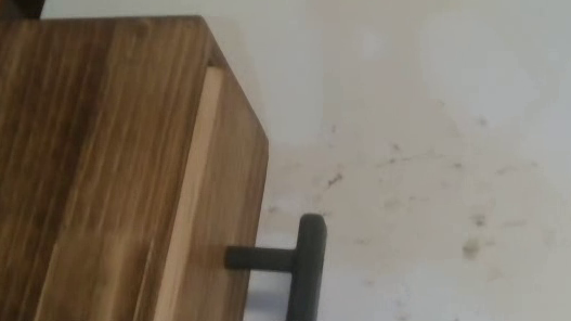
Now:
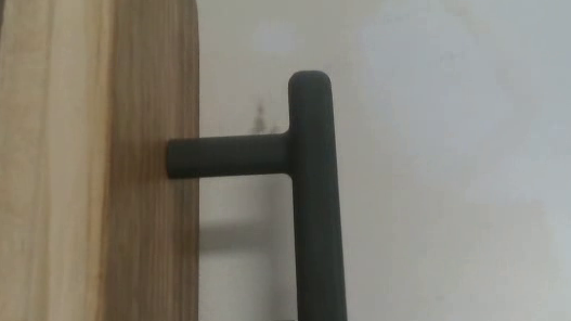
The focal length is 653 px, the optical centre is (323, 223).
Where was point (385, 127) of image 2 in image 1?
out of view
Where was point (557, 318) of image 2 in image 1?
out of view
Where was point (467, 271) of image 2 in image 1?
out of view
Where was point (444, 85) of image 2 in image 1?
out of view
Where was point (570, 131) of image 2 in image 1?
out of view
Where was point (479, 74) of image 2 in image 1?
out of view
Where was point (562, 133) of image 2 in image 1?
out of view
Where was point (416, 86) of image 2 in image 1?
out of view
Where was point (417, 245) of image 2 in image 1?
out of view
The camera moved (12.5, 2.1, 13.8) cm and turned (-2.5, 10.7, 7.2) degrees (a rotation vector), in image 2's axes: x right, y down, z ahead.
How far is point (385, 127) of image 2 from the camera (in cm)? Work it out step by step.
Match in image 1: out of view, so can't triangulate
Depth ≈ 28.8 cm
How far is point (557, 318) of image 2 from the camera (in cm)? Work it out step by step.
Match in image 1: out of view, so can't triangulate
Depth ≈ 25.8 cm
